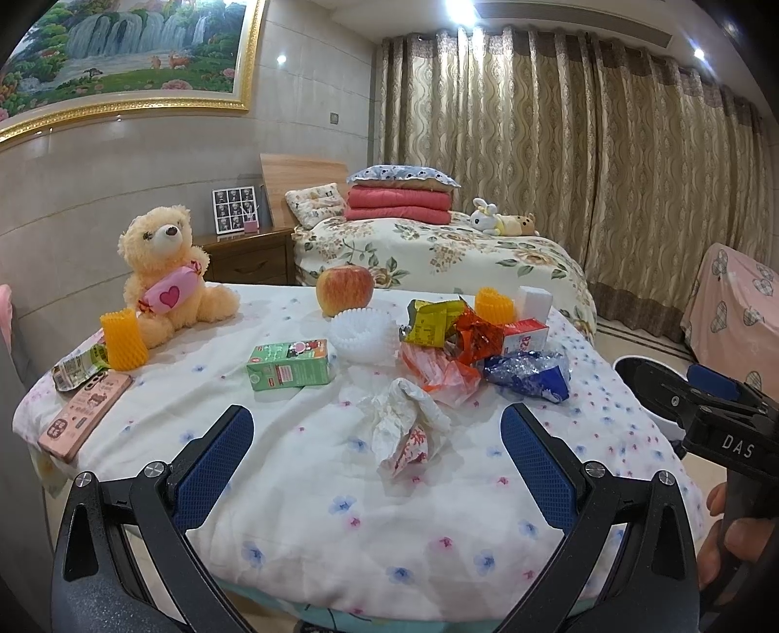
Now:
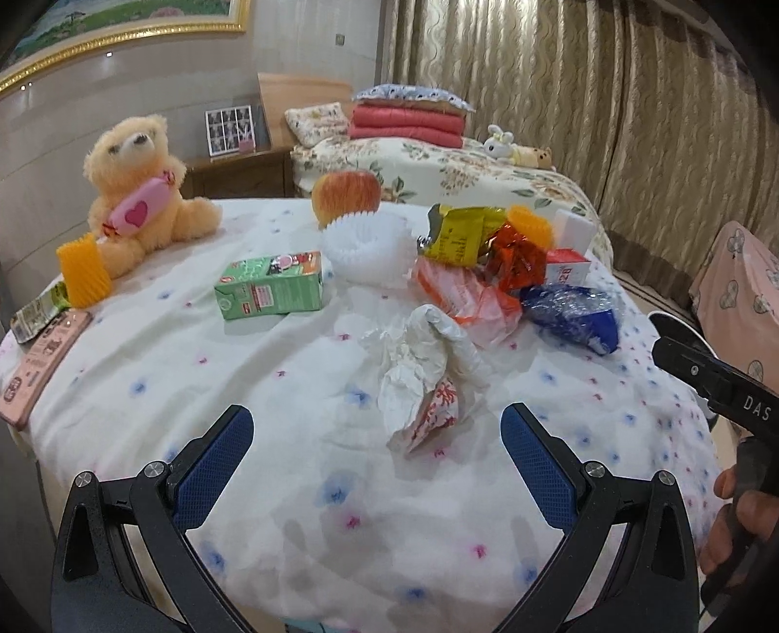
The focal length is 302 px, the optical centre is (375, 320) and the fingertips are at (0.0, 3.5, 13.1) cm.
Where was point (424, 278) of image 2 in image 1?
[407, 358]
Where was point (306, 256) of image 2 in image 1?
[316, 343]
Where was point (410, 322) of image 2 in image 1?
[390, 390]
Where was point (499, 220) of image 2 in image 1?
[459, 310]
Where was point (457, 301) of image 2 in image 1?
[429, 374]
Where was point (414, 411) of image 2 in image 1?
[394, 447]
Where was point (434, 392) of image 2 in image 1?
[408, 435]
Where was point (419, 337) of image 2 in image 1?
[396, 399]
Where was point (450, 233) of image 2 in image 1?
[422, 324]
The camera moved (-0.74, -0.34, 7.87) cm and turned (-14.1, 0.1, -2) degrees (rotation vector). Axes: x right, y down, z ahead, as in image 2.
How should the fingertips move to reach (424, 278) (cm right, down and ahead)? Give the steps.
Match in image 1: (407, 358)
Lens distortion: small
Without the rotation = (407, 358) rotated by (14.1, -0.1, 2) degrees = (406, 284)
Disparity in x = 406 - 424 = -18 px
Pixels from centre = 406 - 375 = 31 px
Depth = (focal length * move right - pixels from centre * move ahead) / disparity = (302 * (-0.74) - 31 * 7.87) / (-18) = (-223.48 - 243.97) / (-18) = -467.45 / (-18) = 26.0 cm
Right of the camera = (x - centre x) * depth / focal length = (424 - 375) * 26.0 / 302 = 4.2 cm
Down from the camera = (y - centre y) * depth / focal length = (278 - 320) * 26.0 / 302 = -3.6 cm
From the fingertips = (right, down, depth) - fingertips = (4.2, -3.6, 26.0) - (0.0, 3.5, 13.1) = (4.2, -7.1, 12.9) cm
Would closing now pinch that exact spot? no
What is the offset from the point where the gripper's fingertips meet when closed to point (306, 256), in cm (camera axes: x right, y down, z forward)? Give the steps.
Match in image 1: (316, 343)
Lens distortion: too large to triangulate
Depth ~ 24.6 cm
Right of the camera ~ -5.8 cm
Down from the camera ~ -5.4 cm
From the fingertips = (right, down, depth) - fingertips = (-5.8, -5.4, 24.6) - (0.0, 3.5, 13.1) = (-5.8, -8.9, 11.5) cm
Would closing now pinch that exact spot? no
